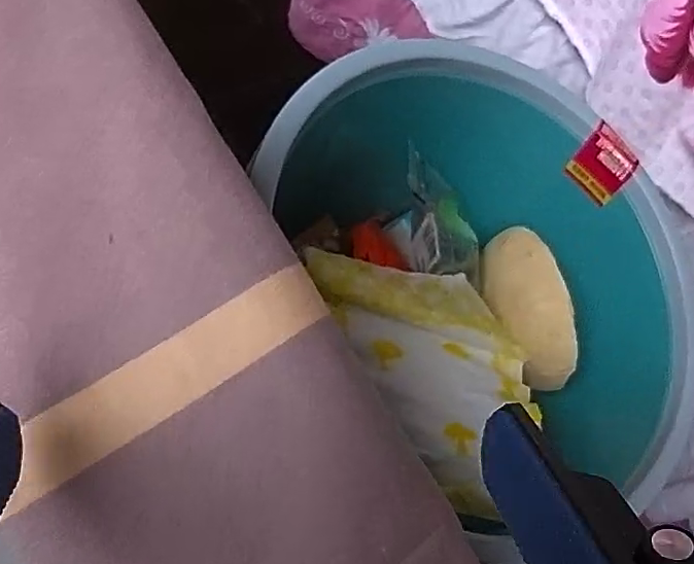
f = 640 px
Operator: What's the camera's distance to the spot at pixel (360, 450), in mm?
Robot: about 148 millimeters
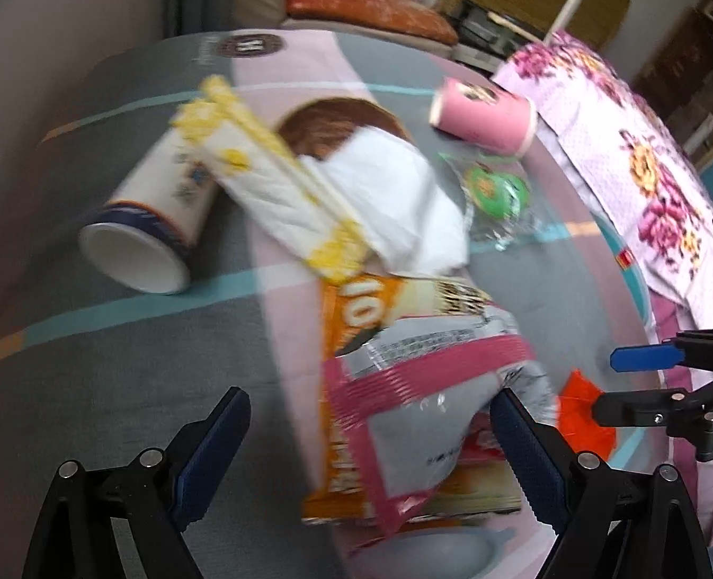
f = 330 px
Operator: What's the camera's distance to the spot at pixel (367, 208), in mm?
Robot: about 180 millimeters
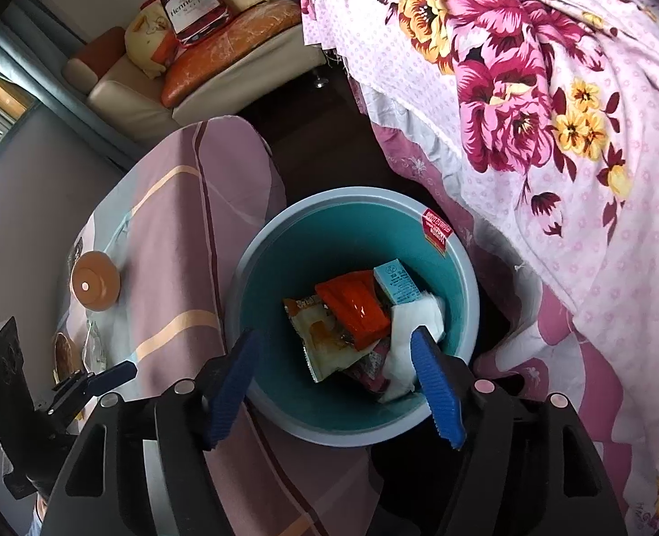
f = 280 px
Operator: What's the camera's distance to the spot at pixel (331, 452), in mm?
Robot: about 262 millimeters
